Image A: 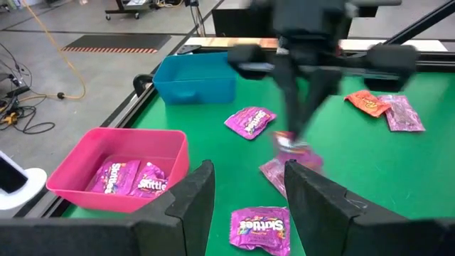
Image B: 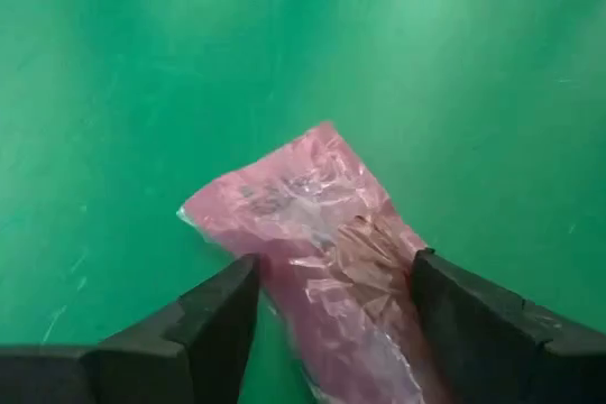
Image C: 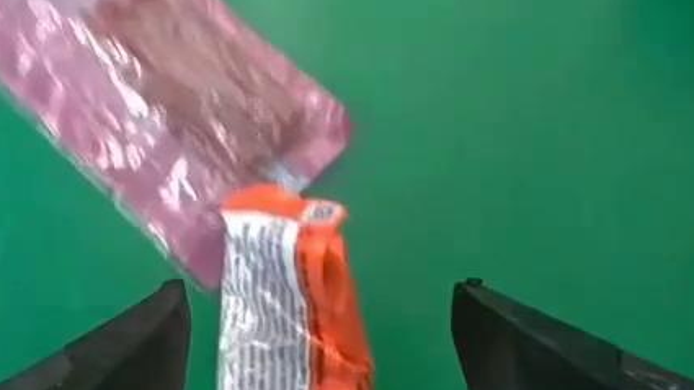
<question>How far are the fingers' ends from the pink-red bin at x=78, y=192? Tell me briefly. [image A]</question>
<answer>29.7 centimeters from the fingertips.</answer>
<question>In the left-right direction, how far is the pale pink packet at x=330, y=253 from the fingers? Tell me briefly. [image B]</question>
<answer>Roughly 0.3 centimeters left.</answer>
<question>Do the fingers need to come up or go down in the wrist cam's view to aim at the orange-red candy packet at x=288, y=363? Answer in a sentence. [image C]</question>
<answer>Camera frame says down.</answer>
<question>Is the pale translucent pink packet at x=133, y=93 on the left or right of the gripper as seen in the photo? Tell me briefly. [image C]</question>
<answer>Left, judging by the image.</answer>
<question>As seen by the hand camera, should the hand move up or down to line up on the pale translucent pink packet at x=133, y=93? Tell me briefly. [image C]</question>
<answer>Should be up.</answer>
